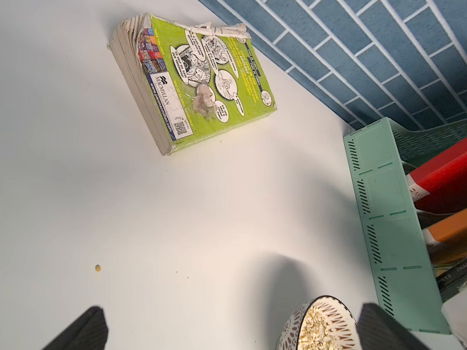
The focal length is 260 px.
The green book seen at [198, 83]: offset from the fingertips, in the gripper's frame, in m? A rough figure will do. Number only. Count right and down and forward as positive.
[-0.04, -0.03, 0.23]
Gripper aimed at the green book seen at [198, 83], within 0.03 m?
No
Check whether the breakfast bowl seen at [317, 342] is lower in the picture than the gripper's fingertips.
Yes
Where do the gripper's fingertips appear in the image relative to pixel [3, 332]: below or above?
Above
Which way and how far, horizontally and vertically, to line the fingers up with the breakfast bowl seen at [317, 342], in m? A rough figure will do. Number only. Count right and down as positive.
[0.09, 0.20]
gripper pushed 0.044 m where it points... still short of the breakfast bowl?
Yes
